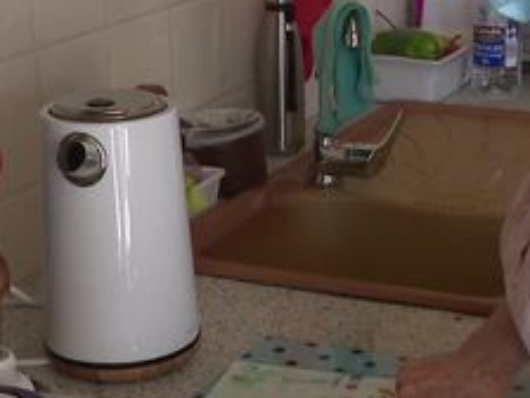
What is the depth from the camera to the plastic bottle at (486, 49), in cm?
232.4
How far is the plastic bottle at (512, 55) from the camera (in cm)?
235.4
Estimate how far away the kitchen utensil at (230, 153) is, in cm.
176.5
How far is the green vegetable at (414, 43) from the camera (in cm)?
227.2
